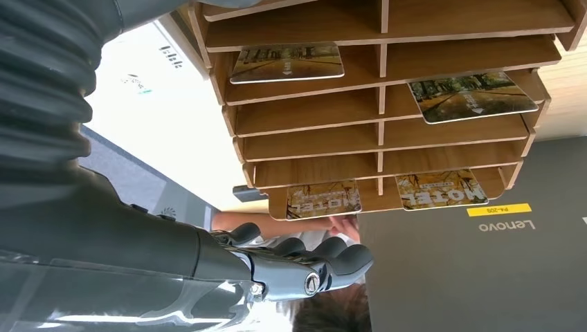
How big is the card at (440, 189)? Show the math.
Physical size ≈ 5.4 cm
Opposite edges: (399, 193), (481, 186)
Size in the image = √((481 - 399)² + (193 - 186)²) = 82 px
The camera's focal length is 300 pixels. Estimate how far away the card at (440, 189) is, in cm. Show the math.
Distance = focal length · physical size / size in the image = 300 · 5.4 / 82 = 19.8 cm
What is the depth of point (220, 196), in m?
0.572
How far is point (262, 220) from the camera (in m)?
0.664
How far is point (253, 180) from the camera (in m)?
0.240
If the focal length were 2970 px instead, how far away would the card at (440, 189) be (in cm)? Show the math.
Distance = focal length · physical size / size in the image = 2970 · 5.4 / 82 = 195.6 cm
